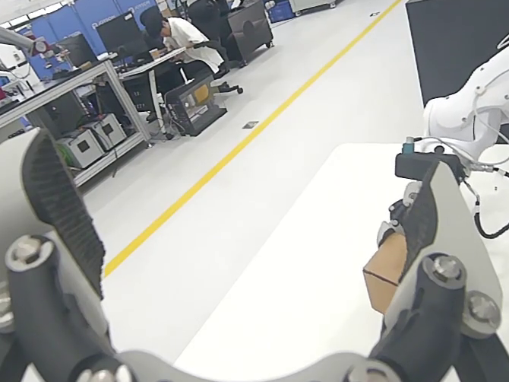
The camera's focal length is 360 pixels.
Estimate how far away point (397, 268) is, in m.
0.466
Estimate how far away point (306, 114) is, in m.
2.835
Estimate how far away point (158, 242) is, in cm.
211.6
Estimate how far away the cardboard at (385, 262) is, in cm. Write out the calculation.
Actual span ≈ 10.4 cm
Endpoints: (370, 301), (398, 232)
Span in the image = √((398 - 370)² + (301 - 232)²) = 74 px
Depth = focal length · actual span / span in the image = 360 · 10.4 / 74 = 50.6 cm
